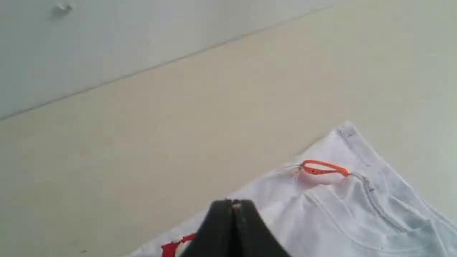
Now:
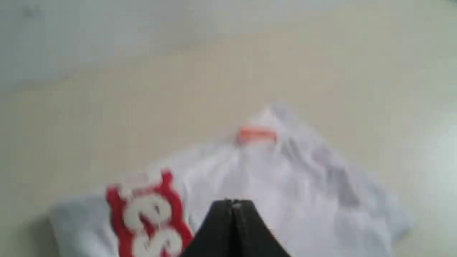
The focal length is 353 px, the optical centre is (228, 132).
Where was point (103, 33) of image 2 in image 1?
[130, 16]
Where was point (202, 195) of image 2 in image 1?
hidden
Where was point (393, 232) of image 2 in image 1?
out of view
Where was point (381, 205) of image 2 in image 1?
out of view
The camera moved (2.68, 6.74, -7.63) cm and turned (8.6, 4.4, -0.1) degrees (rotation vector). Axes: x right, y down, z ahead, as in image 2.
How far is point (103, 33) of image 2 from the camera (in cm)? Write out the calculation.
Match in image 1: (130, 16)
Lens distortion: small
Corrected for the turn = (130, 16) rotated by (-8.6, -4.4, 0.1) degrees = (104, 70)
Disparity in y = 70 - 33 = 37 px
Pixels from centre = 70 - 132 = -62 px
Depth = (focal length * move down - pixels from centre * move ahead) / disparity = (353 * 6.74 - (-62) * (-7.63)) / 37 = (2379.22 - 473.06) / 37 = 1906.16 / 37 = 51.5 cm
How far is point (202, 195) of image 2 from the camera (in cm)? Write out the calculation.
Match in image 1: hidden, so can't triangulate
Depth: about 43.3 cm
